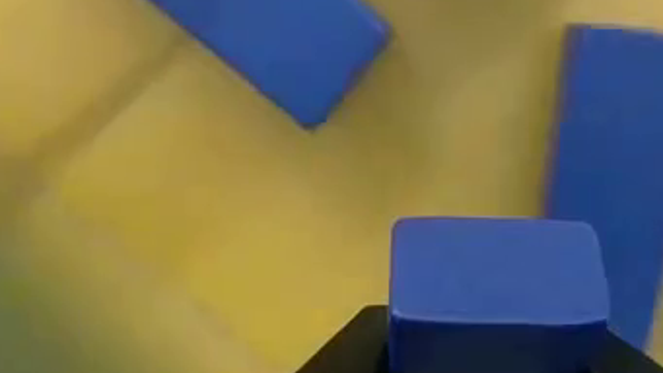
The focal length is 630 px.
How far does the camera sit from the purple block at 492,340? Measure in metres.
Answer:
about 0.072 metres
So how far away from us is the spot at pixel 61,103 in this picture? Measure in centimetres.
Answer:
about 15.3 centimetres
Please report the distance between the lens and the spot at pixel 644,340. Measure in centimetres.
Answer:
about 12.4 centimetres
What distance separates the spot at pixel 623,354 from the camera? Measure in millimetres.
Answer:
about 79 millimetres
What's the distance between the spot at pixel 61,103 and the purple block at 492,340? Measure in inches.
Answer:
about 4.7 inches
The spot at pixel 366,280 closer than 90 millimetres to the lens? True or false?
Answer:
false
